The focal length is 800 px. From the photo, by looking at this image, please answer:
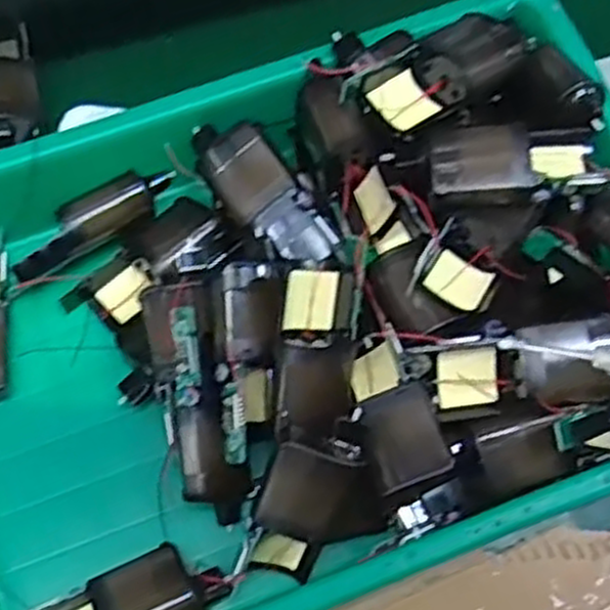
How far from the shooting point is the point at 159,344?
35.7 centimetres

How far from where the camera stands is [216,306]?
347 mm

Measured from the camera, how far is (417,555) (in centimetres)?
31.5

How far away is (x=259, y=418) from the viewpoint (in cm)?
35.9

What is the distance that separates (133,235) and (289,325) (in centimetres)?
11.3

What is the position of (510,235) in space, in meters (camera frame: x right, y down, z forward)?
(0.091, -0.030, 0.369)

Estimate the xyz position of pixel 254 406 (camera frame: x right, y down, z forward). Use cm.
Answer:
(-2.3, 4.6, 36.0)

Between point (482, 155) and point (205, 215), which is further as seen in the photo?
point (205, 215)

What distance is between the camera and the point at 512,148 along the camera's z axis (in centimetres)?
35.9

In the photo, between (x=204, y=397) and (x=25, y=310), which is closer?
(x=204, y=397)

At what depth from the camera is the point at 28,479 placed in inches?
15.06

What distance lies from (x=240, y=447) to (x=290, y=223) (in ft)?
0.353

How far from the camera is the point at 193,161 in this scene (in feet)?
1.325

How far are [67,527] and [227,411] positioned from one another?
11.6cm

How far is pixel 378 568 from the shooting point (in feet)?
1.031

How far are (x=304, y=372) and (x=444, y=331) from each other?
0.212ft

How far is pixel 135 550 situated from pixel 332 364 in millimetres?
146

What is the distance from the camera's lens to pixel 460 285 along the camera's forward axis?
37.2 centimetres

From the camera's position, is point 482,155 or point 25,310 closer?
point 482,155

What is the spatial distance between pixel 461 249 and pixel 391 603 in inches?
6.43

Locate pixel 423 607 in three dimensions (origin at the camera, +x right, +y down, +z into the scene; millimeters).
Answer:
(54, 138, 358)
